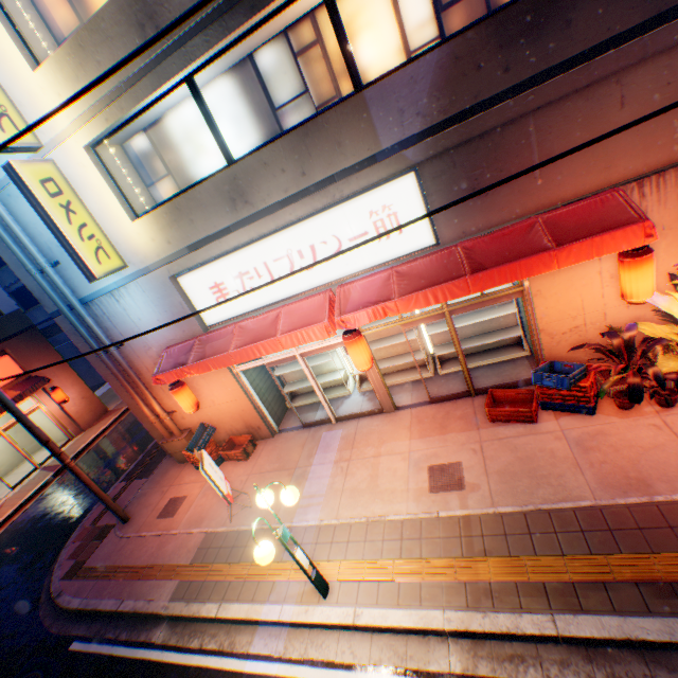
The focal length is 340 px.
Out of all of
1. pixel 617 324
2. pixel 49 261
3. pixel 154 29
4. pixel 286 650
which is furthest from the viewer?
pixel 49 261

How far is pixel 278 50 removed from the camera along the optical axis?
253 inches

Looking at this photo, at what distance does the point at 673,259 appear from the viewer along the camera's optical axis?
231 inches

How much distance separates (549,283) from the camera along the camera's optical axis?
650 centimetres

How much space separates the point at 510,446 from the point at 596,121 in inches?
227

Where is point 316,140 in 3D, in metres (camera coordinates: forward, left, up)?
(6.11, 0.41, 3.58)

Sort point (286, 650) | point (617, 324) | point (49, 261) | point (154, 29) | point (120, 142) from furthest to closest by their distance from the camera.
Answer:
point (49, 261) > point (120, 142) > point (617, 324) > point (154, 29) > point (286, 650)

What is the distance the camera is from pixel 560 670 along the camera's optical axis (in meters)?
4.02

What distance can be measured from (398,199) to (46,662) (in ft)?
39.0

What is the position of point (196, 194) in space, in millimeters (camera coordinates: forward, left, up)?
(7062, 2968, 3013)

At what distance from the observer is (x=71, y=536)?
10.6m

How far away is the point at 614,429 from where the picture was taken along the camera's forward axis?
6.07m

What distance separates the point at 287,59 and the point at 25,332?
60.6 feet

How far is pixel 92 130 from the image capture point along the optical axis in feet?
22.5

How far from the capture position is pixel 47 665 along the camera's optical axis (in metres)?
6.97

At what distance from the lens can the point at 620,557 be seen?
14.8 ft

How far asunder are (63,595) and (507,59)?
46.7 ft

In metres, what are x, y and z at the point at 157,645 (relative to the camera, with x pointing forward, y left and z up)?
(6.36, 3.41, -5.76)

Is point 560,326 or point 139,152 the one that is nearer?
point 560,326

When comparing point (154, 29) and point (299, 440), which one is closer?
point (154, 29)

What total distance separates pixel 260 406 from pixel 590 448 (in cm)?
787

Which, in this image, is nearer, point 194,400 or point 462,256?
point 462,256

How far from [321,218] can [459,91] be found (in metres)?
3.14
